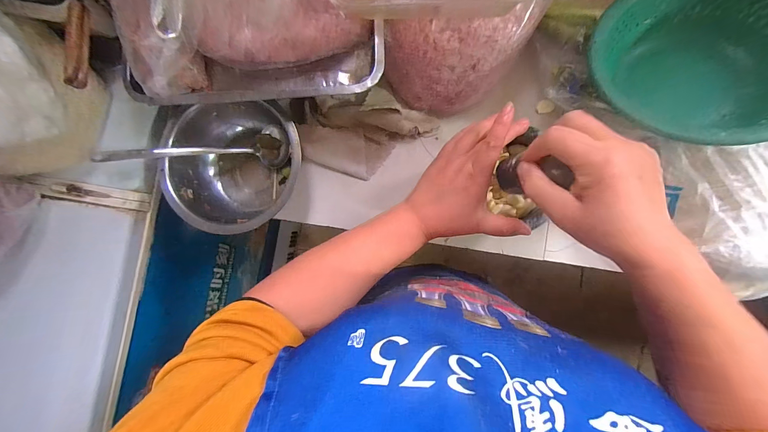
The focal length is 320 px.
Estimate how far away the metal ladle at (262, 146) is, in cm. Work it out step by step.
Edges: (97, 152), (290, 152)
True span: about 31.7 cm
Apparent span = 290 - 97 = 193 px
Distance = focal length * true span / apparent span = 320 * 31.7 / 193 = 52.6 cm
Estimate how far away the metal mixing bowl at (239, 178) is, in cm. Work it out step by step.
Edges: (160, 167), (300, 167)
True span: about 23.2 cm
Apparent span = 300 - 160 = 140 px
Distance = focal length * true span / apparent span = 320 * 23.2 / 140 = 53.0 cm
